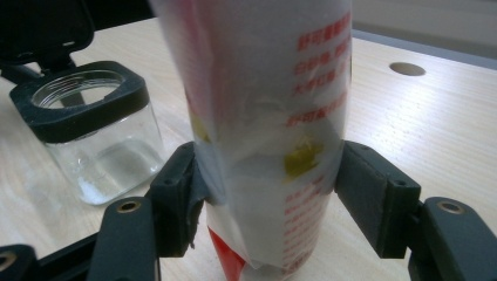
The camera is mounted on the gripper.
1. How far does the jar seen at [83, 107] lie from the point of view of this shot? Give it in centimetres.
I'd say 15.1 cm.
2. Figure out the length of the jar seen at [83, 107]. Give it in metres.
Looks like 0.101 m.
